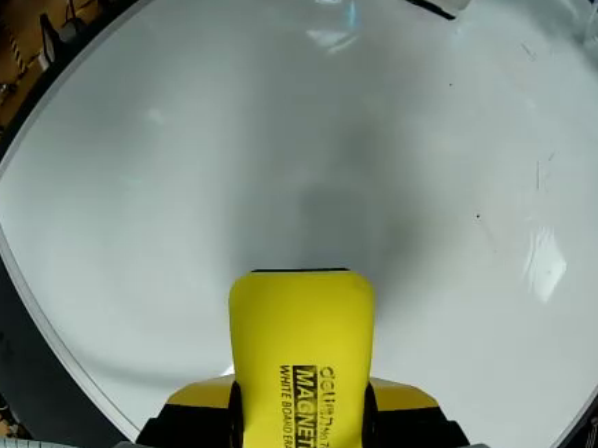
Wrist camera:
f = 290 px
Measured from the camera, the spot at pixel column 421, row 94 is 15.7 centimeters away.
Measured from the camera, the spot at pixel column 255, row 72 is 15.6 centimeters away.
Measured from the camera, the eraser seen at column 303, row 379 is 8.8 centimeters away.
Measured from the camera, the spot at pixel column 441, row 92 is 15.8 centimeters away.
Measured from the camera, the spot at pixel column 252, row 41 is 15.8 centimeters away.
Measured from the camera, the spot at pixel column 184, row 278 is 14.9 centimeters away.
